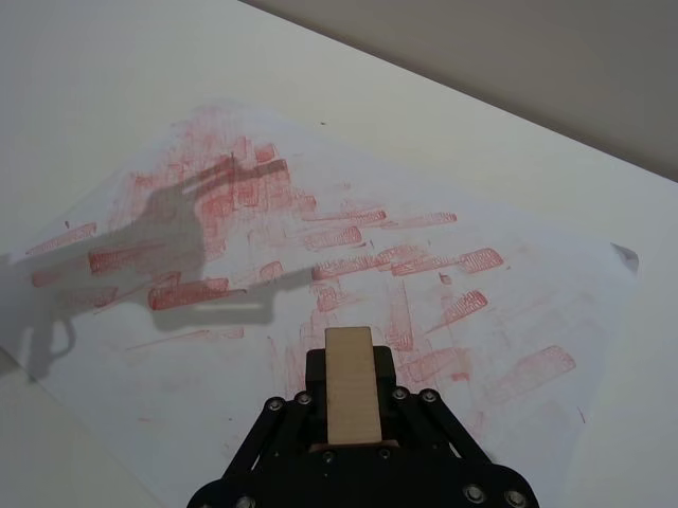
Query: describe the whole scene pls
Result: A white sheet with lots of smudged red rectangular marks lies on an off-white tabletop, with one corner slightly curled. A black gripper holding a pale wooden block comes in from the bottom, and a shadow of the arm falls across the left side. Beyond the table edge at the upper right is a plain grey-beige surface.
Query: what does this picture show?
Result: A black robot gripper with a light wooden block in its jaws is over a white sheet covered in red marks, on a pale table.
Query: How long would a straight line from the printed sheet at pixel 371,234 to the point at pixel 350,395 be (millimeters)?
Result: about 108 mm
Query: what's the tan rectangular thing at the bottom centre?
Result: a wooden block
